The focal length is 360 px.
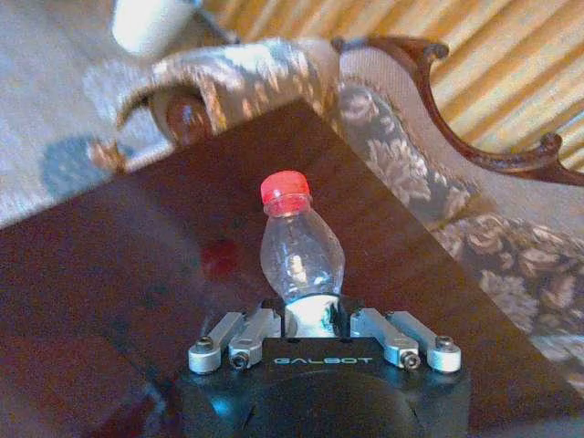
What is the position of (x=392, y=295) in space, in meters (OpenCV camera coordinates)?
(0.100, 0.072, 0.363)

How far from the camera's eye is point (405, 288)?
1.251 feet

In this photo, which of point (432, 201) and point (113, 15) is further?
point (113, 15)

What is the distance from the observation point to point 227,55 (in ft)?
2.935

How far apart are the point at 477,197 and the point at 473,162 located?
0.184 m

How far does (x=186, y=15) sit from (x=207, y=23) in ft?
2.338

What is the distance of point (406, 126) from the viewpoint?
135.0cm

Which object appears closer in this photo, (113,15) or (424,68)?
(424,68)

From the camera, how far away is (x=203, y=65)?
0.783 m

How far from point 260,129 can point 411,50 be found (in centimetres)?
127.6

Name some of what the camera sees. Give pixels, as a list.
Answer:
- bottle [299, 247]

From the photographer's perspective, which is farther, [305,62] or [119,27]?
[119,27]

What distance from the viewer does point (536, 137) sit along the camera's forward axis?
70.52 inches

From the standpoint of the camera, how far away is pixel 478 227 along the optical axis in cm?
134.7

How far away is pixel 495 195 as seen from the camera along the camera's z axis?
4.832 ft

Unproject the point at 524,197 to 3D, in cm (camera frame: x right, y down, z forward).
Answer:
(93.6, -10.6, 144.8)

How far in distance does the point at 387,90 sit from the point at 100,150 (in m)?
1.021

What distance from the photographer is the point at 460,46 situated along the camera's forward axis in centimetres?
176.3
